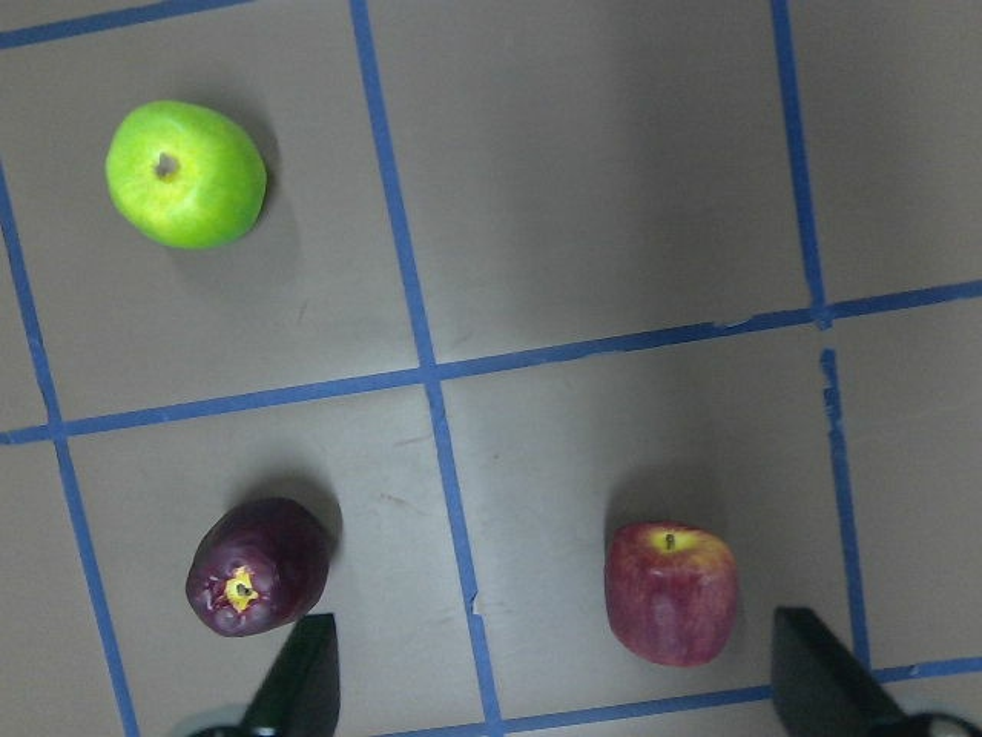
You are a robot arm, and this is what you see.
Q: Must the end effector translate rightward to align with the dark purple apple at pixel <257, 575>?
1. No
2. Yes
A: 1
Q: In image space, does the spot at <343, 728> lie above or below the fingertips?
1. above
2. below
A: 2
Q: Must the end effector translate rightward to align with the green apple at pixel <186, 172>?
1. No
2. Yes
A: 1
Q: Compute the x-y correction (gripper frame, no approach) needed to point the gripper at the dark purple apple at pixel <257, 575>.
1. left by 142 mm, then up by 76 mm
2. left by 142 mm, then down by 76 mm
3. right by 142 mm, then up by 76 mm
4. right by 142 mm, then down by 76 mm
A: 2
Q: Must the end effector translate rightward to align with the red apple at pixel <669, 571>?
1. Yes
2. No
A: 1
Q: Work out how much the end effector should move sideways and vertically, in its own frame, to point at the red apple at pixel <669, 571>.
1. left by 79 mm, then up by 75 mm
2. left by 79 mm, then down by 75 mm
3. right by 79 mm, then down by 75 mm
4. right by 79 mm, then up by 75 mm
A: 3
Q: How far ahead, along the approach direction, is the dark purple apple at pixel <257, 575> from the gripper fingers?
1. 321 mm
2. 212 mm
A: 2
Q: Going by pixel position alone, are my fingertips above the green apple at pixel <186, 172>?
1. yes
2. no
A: 2
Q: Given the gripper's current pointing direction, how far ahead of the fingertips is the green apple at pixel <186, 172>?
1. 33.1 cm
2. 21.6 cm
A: 2
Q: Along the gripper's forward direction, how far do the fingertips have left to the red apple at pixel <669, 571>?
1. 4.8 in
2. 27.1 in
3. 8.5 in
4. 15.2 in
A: 3
